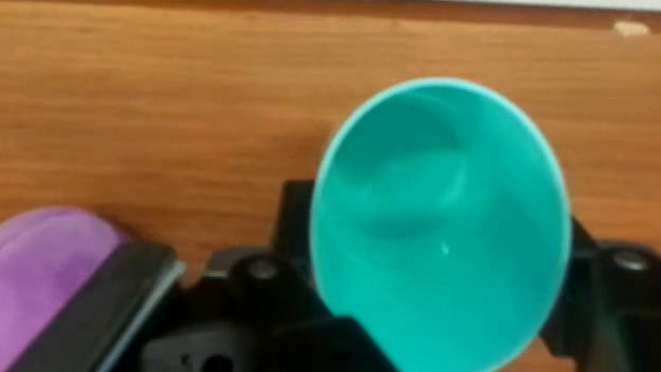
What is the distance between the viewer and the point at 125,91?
0.790ft

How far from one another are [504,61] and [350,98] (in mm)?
53

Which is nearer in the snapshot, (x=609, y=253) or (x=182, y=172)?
(x=609, y=253)

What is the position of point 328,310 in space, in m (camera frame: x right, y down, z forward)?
(0.000, 0.018, 0.114)

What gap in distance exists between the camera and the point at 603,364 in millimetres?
98

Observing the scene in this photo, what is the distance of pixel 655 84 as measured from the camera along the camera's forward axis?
26.2 centimetres

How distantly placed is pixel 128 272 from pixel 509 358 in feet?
0.191

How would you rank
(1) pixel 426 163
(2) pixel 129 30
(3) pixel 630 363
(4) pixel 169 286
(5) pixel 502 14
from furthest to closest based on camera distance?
(5) pixel 502 14 > (2) pixel 129 30 > (1) pixel 426 163 > (4) pixel 169 286 > (3) pixel 630 363

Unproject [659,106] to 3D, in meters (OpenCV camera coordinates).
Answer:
(0.109, -0.027, 0.263)

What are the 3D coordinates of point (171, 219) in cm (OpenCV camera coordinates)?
(-5.1, 1.1, 24.7)

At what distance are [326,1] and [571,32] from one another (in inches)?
3.23

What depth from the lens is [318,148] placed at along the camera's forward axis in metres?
0.251

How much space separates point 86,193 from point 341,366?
0.166 metres

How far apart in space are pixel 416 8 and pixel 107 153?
0.113 m

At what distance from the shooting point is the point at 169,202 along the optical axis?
0.808ft

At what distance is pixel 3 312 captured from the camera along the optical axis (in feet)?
0.633

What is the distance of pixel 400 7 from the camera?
0.847ft

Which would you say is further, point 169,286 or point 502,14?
point 502,14

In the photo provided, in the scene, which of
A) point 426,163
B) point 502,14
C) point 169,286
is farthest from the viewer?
point 502,14

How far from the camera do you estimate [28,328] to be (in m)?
0.193

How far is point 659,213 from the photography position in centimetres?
26.6

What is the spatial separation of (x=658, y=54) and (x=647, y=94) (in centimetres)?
1.4

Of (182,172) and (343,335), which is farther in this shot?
(182,172)
